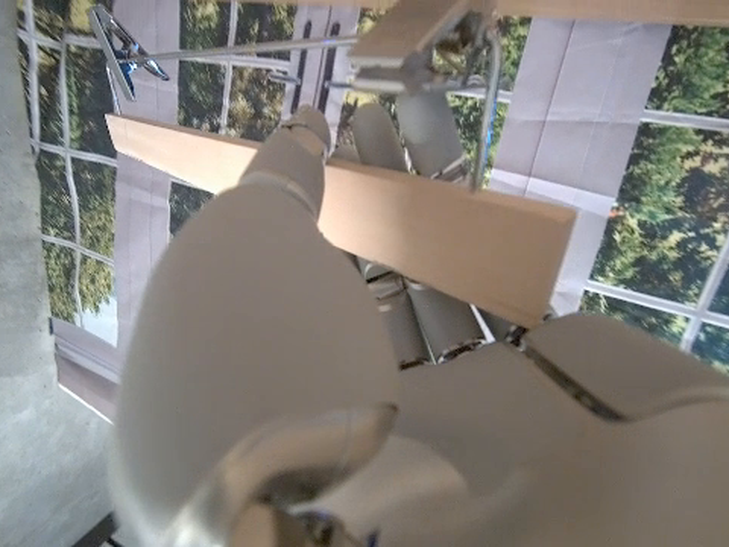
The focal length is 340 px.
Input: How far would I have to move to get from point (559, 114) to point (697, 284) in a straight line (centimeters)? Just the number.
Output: 25.6
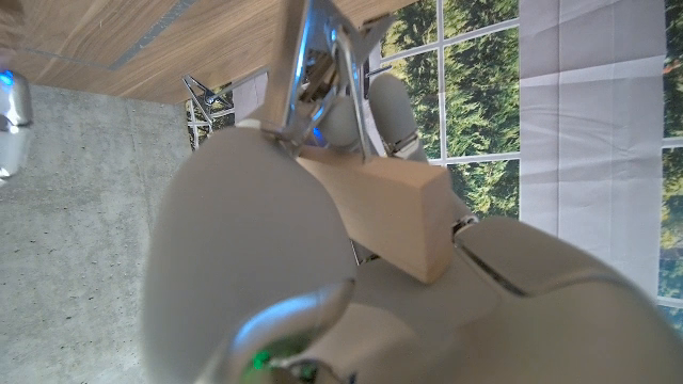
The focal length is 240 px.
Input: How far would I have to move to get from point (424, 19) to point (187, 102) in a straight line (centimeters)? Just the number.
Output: 84.3
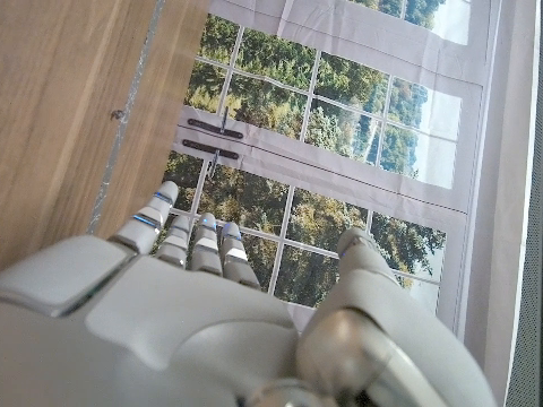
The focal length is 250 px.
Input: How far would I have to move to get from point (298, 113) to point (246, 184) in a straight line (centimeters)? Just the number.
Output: 20.7
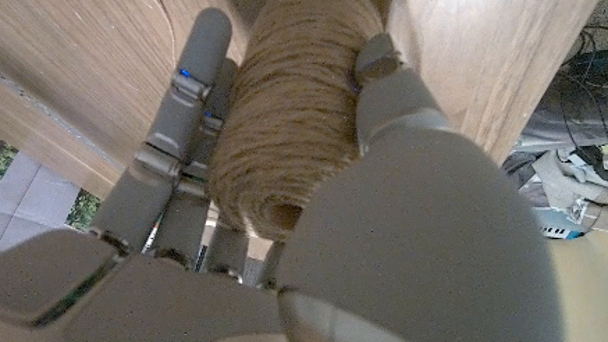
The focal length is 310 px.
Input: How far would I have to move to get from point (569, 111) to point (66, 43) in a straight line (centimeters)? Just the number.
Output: 140.0
